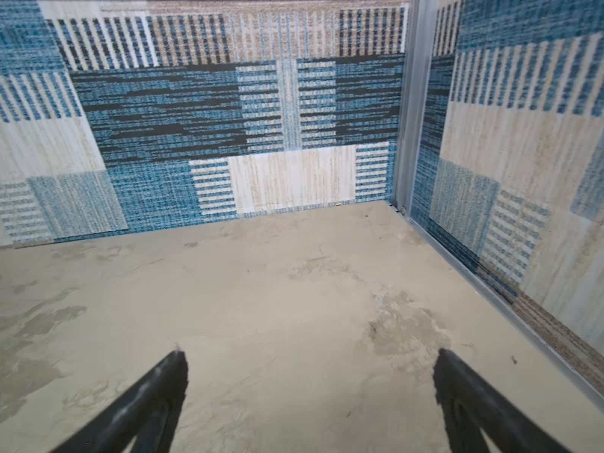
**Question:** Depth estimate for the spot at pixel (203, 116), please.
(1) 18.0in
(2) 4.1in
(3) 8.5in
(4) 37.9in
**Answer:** 1

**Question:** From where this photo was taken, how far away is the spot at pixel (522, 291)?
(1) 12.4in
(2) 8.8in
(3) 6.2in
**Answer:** 1

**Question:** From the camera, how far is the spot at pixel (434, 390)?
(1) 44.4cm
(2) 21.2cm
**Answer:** 2

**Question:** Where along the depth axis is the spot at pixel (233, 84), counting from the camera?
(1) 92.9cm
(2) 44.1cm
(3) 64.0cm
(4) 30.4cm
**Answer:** 2

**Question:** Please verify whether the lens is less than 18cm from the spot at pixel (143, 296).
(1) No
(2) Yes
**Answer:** 1

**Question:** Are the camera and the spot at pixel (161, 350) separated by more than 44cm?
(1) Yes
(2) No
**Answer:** 2

